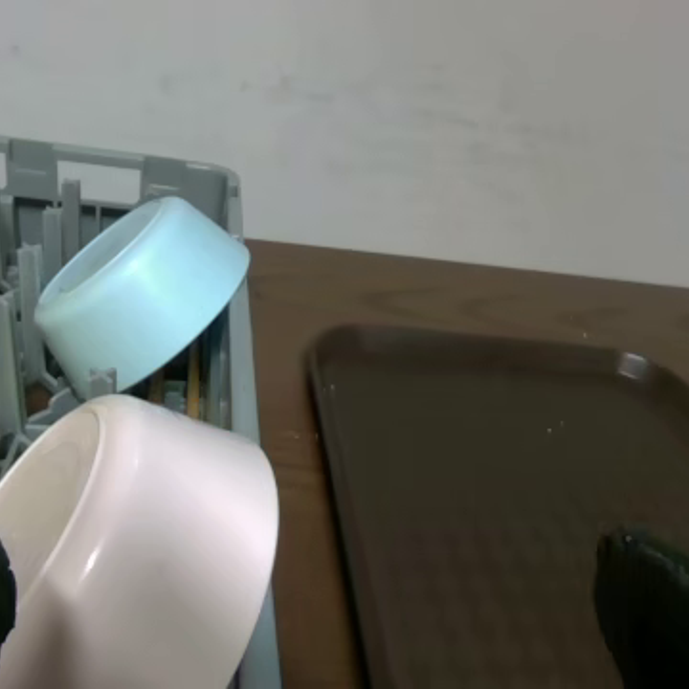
Prompt: How far must the arm move sideways so the gripper is aligned with the large dark brown serving tray near (510,443), in inches? Spell it out.
Response: Right: five inches.

Prompt: Along the gripper's forward direction, how far do the fingertips have left to the large dark brown serving tray near (510,443), in inches? Spell it out.
Response: Ten inches.

